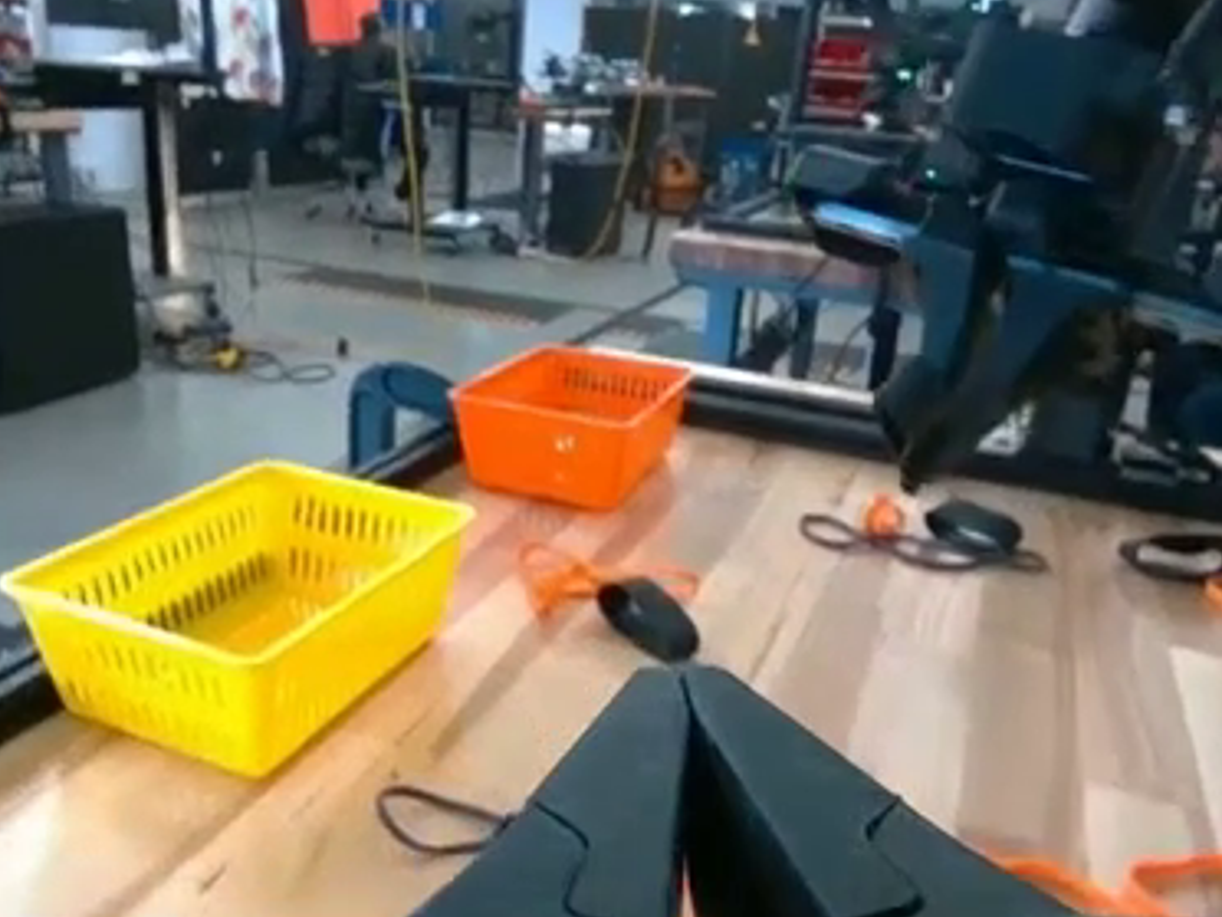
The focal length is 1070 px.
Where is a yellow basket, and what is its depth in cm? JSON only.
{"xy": [231, 612], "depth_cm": 46.4}
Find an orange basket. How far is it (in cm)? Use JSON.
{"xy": [553, 428], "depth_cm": 61.0}
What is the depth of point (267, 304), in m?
4.72
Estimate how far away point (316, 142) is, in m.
5.08
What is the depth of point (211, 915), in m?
0.31
